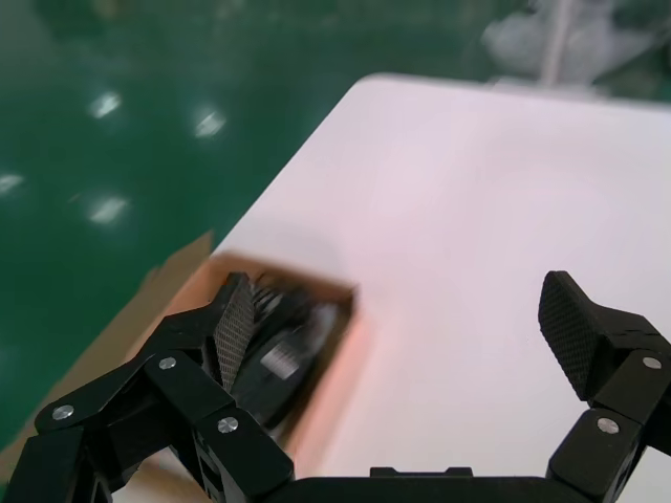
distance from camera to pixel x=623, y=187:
552 millimeters.
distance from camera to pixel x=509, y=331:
449 millimeters.
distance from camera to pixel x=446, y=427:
399 millimeters.
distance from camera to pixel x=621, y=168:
572 millimeters.
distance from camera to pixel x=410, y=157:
647 millimeters.
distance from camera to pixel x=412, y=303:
490 millimeters.
